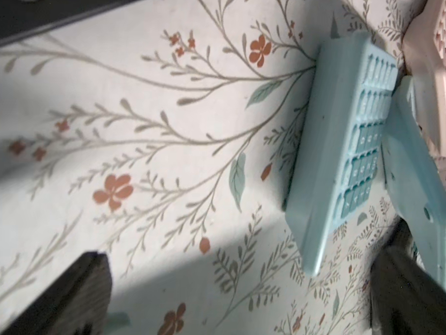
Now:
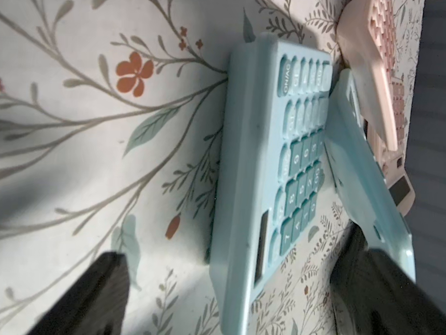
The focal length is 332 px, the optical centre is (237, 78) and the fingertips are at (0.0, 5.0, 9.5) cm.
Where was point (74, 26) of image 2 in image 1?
[233, 12]
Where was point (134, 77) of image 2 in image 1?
[259, 53]
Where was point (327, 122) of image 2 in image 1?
[387, 118]
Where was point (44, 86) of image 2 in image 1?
[213, 49]
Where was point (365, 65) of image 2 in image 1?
[427, 73]
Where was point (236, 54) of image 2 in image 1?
[325, 47]
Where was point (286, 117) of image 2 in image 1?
[360, 103]
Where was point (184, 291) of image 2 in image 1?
[266, 226]
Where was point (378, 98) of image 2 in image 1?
[436, 105]
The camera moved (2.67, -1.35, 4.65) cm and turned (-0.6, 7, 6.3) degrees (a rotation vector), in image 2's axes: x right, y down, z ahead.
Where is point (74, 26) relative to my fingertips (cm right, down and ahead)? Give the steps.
Same point in image 1: (233, 12)
Lens distortion: small
Corrected for the turn = (233, 12) rotated by (0.6, -7, -6.3) degrees = (185, 11)
Disparity in x = 185 - 74 = 111 px
Pixels from centre = 185 - 237 = -52 px
Depth = (focal length × move right - pixels from centre × move ahead) / disparity = (332 × 2.67 - (-52) × 4.65) / 111 = (886.44 - (-241.8)) / 111 = 1128.24 / 111 = 10.2 cm
Right of the camera = (x - centre x) × depth / focal length = (74 - 237) × 10.2 / 332 = -5.0 cm
Down from the camera = (y - centre y) × depth / focal length = (26 - 78) × 10.2 / 332 = -1.6 cm
From the fingertips = (right, down, depth) - fingertips = (-5.0, -1.6, 10.2) - (0.0, 5.0, 9.5) = (-5.0, -6.6, 0.7) cm
Is that point where the fingertips would close? no
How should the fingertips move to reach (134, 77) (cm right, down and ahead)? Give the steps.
Same point in image 1: (259, 53)
Lens distortion: small
Corrected for the turn = (259, 53) rotated by (0.6, -7, -6.3) degrees = (215, 49)
Disparity in x = 215 - 134 = 81 px
Pixels from centre = 215 - 237 = -22 px
Depth = (focal length × move right - pixels from centre × move ahead) / disparity = (332 × 2.67 - (-22) × 4.65) / 81 = (886.44 - (-102.3)) / 81 = 988.74 / 81 = 12.2 cm
Right of the camera = (x - centre x) × depth / focal length = (134 - 237) × 12.2 / 332 = -3.8 cm
Down from the camera = (y - centre y) × depth / focal length = (77 - 78) × 12.2 / 332 = 0.0 cm
From the fingertips = (right, down, depth) - fingertips = (-3.8, 0.0, 12.2) - (0.0, 5.0, 9.5) = (-3.8, -5.0, 2.7) cm
Is that point where the fingertips would close? no
